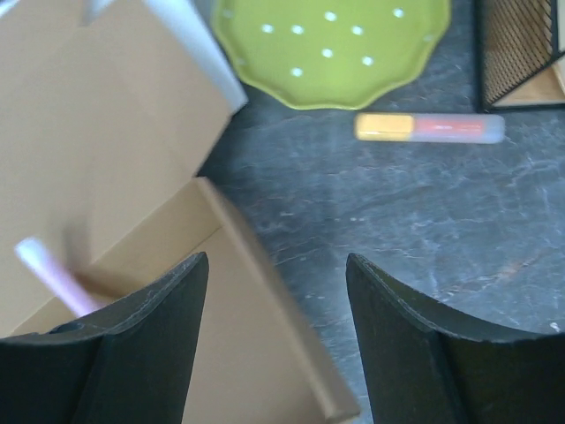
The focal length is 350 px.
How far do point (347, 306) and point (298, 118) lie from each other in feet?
0.55

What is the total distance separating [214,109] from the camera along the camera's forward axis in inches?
9.93

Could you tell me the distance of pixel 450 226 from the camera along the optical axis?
0.950 ft

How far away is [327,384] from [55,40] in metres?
0.36

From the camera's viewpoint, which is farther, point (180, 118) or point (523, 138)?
point (523, 138)

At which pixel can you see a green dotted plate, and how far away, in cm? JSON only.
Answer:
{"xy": [331, 49], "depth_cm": 29.3}

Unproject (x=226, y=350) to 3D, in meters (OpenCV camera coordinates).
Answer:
(-0.048, 0.122, 0.306)

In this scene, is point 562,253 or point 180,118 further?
point 562,253

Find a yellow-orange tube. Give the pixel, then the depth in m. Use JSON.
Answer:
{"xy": [430, 128], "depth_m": 0.280}

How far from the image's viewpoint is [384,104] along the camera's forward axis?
0.969 feet

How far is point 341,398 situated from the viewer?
0.19 metres

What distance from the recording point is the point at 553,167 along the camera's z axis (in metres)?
0.28

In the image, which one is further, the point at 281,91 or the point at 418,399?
the point at 281,91

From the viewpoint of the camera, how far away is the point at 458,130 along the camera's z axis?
27.8 centimetres

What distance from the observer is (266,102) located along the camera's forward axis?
1.005 feet

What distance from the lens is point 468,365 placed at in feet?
0.18

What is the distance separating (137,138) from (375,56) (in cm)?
20.6

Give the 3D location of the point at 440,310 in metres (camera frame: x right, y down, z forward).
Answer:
(0.040, 0.024, 0.086)

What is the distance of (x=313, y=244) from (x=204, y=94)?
0.493 feet
